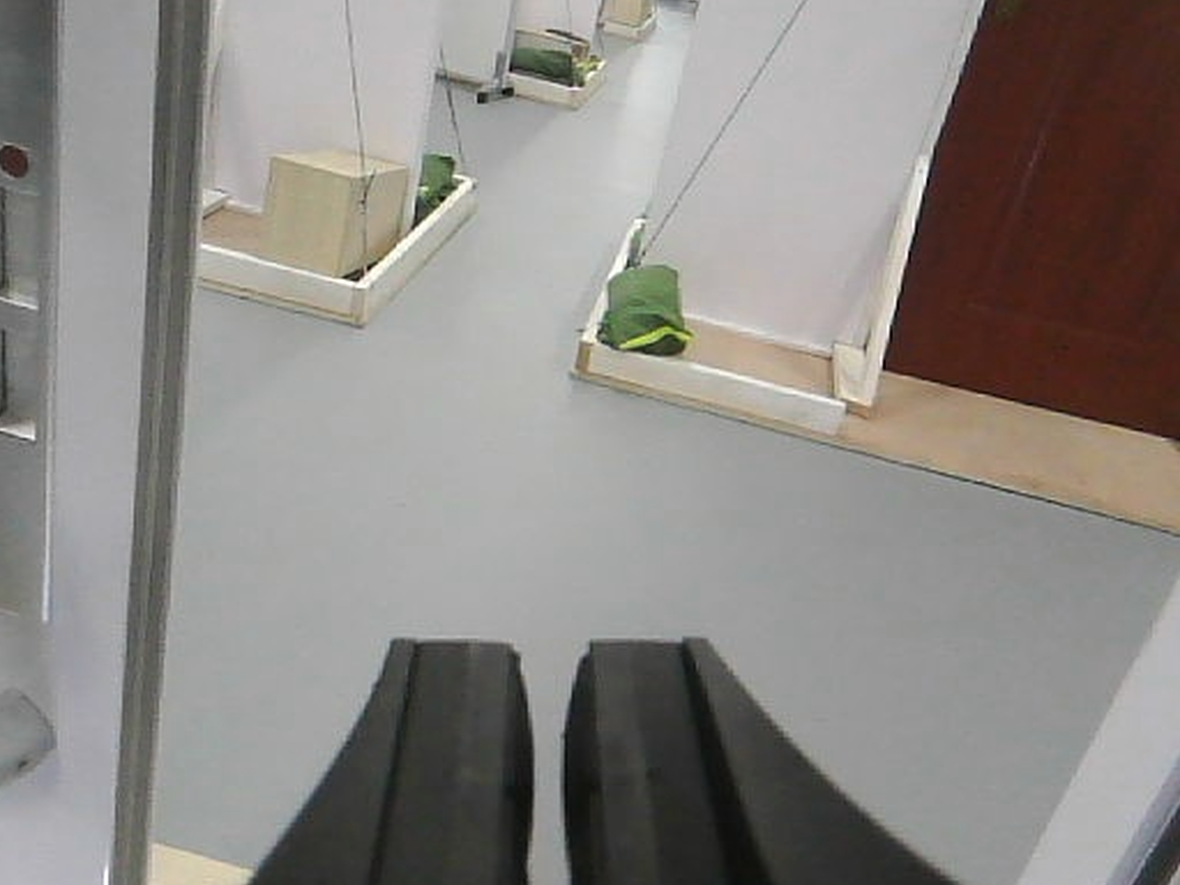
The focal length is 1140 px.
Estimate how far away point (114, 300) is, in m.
0.331
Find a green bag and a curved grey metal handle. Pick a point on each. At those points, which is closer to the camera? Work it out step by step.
Green bag: at (641, 321), depth ≈ 254.8 cm
Curved grey metal handle: at (3, 740), depth ≈ 42.3 cm
Compare the depths: 42.3 < 254.8
Answer: curved grey metal handle
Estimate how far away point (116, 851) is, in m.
0.440
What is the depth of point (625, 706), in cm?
9.8
